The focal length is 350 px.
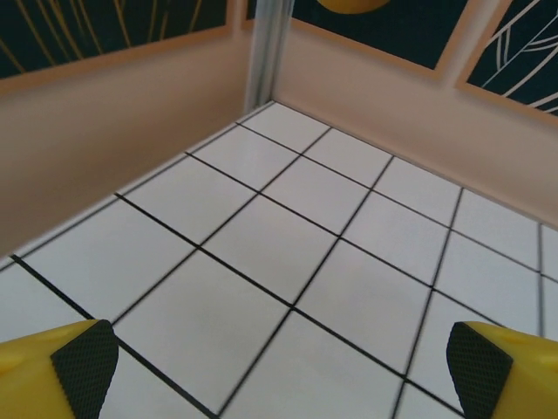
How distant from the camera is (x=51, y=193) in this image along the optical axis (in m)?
0.309

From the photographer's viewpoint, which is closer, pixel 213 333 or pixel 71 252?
pixel 213 333

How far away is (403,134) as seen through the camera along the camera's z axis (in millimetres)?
506

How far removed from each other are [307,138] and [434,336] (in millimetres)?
299

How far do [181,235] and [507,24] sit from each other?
0.421m

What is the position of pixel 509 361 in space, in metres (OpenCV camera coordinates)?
(0.048, 0.031, 0.070)

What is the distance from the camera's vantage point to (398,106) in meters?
0.488

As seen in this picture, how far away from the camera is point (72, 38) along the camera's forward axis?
11.19 inches

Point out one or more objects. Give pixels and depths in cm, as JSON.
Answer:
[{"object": "metal corner post", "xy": [266, 48], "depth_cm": 51.2}]

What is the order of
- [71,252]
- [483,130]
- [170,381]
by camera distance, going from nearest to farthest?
[170,381], [71,252], [483,130]

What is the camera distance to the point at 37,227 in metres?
0.305

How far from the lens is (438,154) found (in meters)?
0.493

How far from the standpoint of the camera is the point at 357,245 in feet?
1.147

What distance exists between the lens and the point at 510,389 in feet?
0.230

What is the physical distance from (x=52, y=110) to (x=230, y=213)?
7.04 inches

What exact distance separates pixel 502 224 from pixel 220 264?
13.61 inches

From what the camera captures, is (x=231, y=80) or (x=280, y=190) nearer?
(x=280, y=190)

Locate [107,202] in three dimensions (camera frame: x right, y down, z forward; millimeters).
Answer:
(-164, -8, 333)
